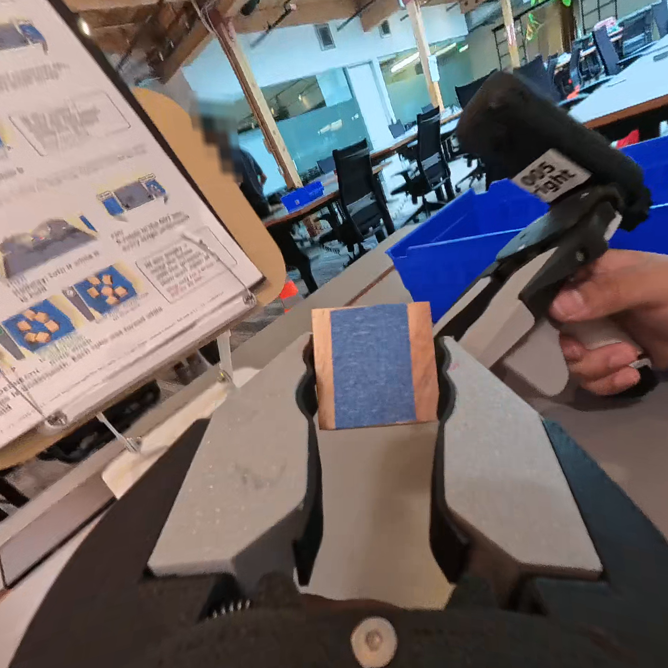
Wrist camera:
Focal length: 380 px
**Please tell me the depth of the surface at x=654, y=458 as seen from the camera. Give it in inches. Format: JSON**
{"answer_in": 8}

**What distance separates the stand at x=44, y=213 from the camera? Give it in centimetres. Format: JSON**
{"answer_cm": 37}

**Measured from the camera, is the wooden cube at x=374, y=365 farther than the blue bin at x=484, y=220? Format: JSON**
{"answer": false}

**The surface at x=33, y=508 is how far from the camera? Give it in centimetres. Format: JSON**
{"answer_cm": 51}

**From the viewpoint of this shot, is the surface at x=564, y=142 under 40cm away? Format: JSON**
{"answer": true}

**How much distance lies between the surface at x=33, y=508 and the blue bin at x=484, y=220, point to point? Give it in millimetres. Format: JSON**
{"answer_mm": 707}

